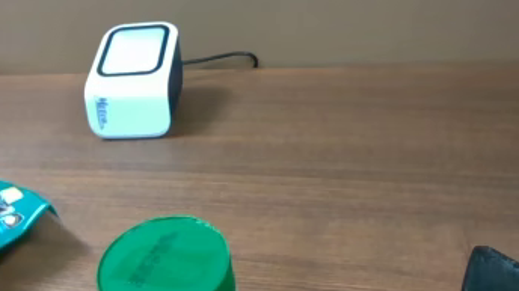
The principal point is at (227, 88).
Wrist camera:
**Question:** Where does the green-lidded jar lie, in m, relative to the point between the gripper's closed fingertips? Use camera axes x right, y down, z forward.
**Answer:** [-0.028, 0.053, 0.131]

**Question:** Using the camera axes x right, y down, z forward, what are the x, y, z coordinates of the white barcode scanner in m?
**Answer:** [-0.096, -0.004, 0.497]

